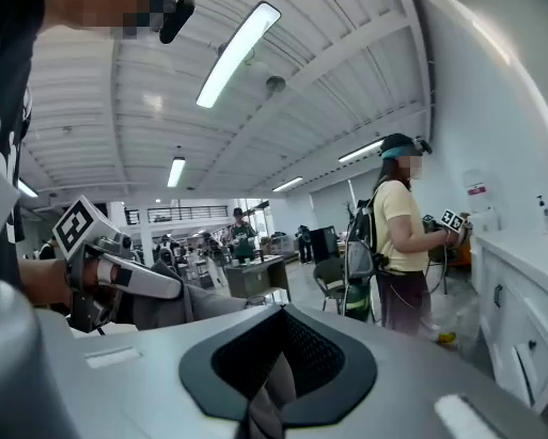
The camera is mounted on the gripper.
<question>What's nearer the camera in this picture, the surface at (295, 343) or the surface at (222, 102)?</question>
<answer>surface at (295, 343)</answer>
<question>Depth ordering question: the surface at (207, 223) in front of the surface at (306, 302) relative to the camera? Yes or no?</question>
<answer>No.</answer>
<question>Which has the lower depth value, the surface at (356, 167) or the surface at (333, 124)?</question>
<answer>surface at (333, 124)</answer>
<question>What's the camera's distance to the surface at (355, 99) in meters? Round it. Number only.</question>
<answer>2.0</answer>
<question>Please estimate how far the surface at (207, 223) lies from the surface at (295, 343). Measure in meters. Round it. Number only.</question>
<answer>4.5</answer>
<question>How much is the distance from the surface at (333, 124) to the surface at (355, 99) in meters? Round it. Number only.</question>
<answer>0.6</answer>
